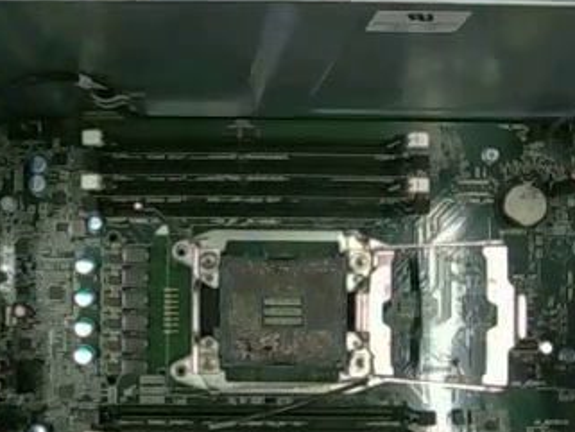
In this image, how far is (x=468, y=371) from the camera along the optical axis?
345 mm

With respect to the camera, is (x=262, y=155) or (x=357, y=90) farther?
(x=262, y=155)

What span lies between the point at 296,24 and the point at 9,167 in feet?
0.55

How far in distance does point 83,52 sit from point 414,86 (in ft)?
0.46

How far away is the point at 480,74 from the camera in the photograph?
298 mm

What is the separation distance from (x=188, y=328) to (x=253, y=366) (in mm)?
35

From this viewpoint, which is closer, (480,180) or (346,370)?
(346,370)

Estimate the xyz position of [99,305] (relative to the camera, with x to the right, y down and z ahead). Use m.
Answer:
(-0.088, 0.042, 0.322)

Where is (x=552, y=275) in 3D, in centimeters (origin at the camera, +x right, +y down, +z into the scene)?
(12.4, 2.9, 35.8)

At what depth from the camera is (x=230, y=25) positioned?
8.80 inches

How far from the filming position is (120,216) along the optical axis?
0.33 metres

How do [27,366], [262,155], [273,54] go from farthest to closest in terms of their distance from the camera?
[262,155] > [27,366] > [273,54]

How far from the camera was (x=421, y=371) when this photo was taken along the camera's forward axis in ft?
1.12

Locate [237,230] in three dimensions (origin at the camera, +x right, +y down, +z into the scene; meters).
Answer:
(-0.024, 0.007, 0.336)

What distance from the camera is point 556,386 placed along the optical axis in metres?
0.35

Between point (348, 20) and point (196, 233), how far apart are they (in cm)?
13.4

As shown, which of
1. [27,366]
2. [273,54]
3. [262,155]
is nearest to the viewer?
[273,54]

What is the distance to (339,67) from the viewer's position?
0.28 m

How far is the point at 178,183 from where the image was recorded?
334mm

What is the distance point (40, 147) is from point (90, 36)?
11.7cm

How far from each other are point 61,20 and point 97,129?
0.406 ft

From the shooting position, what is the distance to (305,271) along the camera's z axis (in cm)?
33.7
